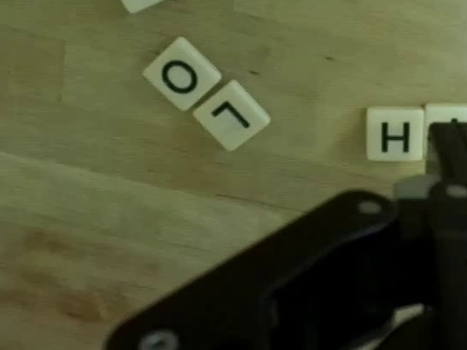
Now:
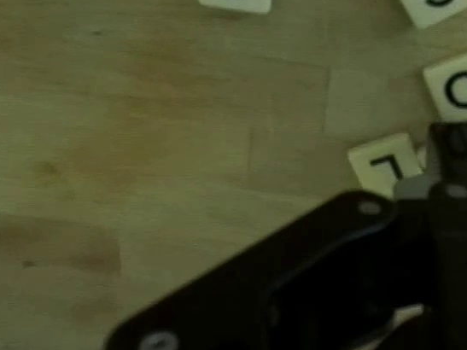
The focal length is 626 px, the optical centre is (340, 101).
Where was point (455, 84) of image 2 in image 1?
[171, 67]
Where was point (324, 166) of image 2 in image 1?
[62, 133]
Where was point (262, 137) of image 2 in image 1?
[7, 101]
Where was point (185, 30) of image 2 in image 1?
out of view
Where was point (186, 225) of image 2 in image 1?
out of view
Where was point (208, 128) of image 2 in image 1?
out of view
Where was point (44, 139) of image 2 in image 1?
out of view
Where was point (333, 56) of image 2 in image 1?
[65, 32]
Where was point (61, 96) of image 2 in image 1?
out of view
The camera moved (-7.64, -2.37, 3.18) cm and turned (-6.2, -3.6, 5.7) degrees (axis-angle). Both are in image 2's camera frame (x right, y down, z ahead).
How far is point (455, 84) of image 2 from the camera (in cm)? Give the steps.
In image 1: (171, 67)
Lens distortion: small
Without the rotation = (171, 67) rotated by (6.2, 3.6, -5.7) degrees = (205, 15)
Parallax in x = 205 - 455 = -250 px
Pixels from centre = 205 - 340 = -135 px
Depth = (focal length * move right - pixels from centre * move ahead) / parallax = (626 * (-7.64) - (-135) * 3.18) / (-250) = (-4782.64 - (-429.3)) / (-250) = -4353.34 / (-250) = 17.4 cm
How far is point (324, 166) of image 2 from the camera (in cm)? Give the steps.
In image 1: (62, 133)
Lens distortion: small
Without the rotation = (62, 133) rotated by (6.2, 3.6, -5.7) degrees = (109, 90)
Parallax in x = 109 - 324 = -215 px
Pixels from centre = 109 - 340 = -231 px
Depth = (focal length * move right - pixels from centre * move ahead) / parallax = (626 * (-7.64) - (-231) * 3.18) / (-215) = (-4782.64 - (-734.58)) / (-215) = -4048.06 / (-215) = 18.8 cm
